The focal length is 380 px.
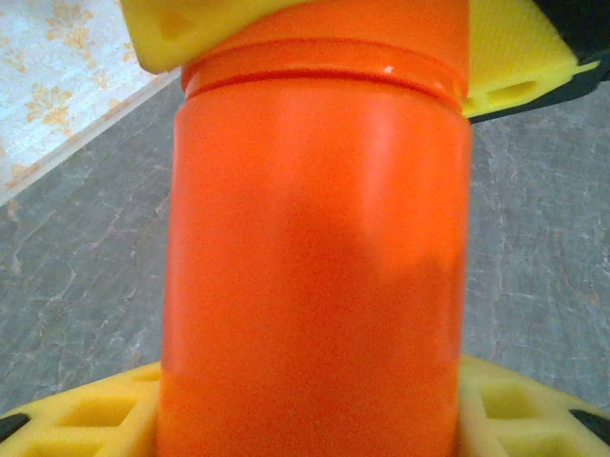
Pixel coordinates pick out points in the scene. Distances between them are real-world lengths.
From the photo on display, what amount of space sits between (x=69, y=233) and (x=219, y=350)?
1.268 feet

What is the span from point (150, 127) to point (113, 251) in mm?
182

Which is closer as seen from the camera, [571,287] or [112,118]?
[571,287]

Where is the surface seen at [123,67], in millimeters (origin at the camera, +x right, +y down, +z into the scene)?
(-235, -216, 493)

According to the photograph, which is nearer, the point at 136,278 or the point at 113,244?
the point at 136,278

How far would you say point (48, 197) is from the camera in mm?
401

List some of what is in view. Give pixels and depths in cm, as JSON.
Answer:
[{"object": "cap", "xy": [324, 32], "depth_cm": 4.9}]

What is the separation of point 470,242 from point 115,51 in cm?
47.9

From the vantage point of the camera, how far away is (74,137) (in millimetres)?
466

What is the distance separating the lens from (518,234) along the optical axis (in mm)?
345

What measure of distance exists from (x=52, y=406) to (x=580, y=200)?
1.449 ft

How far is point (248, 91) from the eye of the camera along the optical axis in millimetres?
51

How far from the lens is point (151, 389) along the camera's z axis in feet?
0.227

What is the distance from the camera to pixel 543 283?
1.037ft

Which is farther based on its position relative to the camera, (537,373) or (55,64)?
(55,64)

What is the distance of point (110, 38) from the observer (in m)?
0.462

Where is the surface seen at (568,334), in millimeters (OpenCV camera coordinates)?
(209, 82, 290)

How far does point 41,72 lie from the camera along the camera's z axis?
0.415m
